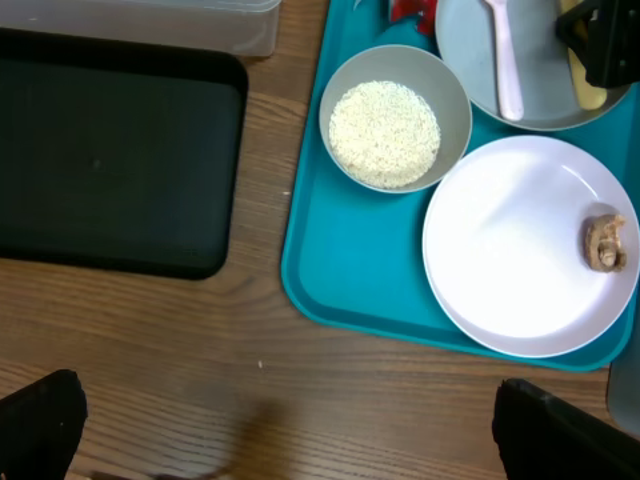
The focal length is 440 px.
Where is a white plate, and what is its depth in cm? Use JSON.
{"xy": [522, 294], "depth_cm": 37.6}
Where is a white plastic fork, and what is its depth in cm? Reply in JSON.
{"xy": [510, 94], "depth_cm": 38.4}
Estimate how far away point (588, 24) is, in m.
0.352
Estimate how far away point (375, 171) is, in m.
0.367
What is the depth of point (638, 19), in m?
0.289
